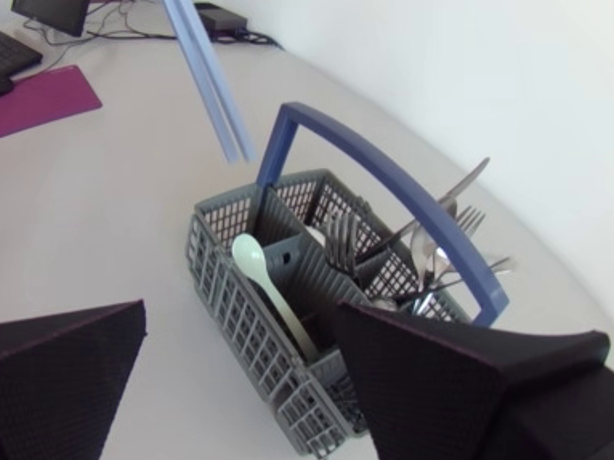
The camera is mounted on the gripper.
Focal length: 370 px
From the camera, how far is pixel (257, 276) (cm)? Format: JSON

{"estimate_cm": 27.8}

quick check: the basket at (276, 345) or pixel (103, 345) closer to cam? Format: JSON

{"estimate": "pixel (103, 345)"}

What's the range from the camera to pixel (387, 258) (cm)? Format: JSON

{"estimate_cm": 32.7}

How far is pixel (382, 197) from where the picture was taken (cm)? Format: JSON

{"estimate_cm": 56.9}

